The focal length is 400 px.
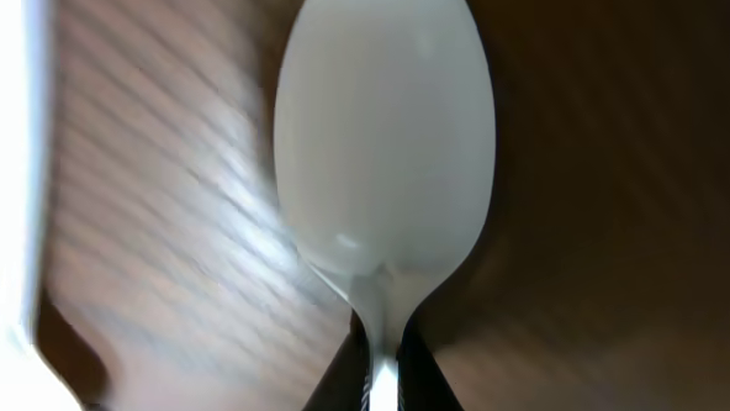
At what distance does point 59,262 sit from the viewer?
8.8cm

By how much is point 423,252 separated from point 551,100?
0.114 ft

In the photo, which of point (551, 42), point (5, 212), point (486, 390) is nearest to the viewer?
point (551, 42)

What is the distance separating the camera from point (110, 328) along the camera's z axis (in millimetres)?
98

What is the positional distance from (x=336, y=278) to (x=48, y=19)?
63 mm

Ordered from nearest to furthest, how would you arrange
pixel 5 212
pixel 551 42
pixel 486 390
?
pixel 551 42 < pixel 5 212 < pixel 486 390

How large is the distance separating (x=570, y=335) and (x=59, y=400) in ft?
0.417

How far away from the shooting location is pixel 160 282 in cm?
8.9

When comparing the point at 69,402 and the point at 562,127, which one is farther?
the point at 69,402

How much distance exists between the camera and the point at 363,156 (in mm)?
67

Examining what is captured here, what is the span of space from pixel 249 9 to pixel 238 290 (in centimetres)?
5.7

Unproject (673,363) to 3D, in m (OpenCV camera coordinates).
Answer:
(0.076, 0.039, 0.094)

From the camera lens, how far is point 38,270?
0.089 m

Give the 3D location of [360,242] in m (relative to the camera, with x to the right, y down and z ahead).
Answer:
(-0.001, 0.007, 0.076)

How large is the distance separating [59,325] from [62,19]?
73 mm

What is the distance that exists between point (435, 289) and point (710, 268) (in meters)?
0.057

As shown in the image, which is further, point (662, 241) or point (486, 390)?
point (486, 390)

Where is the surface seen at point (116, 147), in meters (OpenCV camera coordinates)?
(-0.044, -0.010, 0.073)

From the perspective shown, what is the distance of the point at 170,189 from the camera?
0.252ft

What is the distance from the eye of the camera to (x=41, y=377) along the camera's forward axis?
0.098m

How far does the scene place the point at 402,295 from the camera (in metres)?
0.083

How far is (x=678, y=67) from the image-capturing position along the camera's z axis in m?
0.060

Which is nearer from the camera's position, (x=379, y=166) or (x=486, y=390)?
(x=379, y=166)
